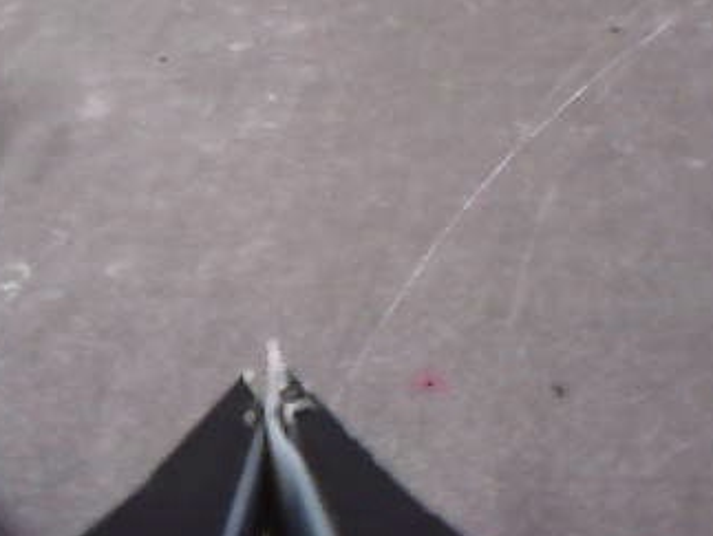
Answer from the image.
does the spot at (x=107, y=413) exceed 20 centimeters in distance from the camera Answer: Yes
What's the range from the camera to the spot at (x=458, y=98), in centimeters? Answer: ~44.5 centimeters
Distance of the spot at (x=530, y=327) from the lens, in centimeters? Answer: ~32.1 centimeters
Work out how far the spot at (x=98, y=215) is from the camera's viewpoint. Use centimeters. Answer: ~38.8 centimeters
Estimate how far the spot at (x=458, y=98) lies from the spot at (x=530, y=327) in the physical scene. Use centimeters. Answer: ~15.6 centimeters
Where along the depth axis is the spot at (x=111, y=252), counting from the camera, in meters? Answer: ~0.367 meters
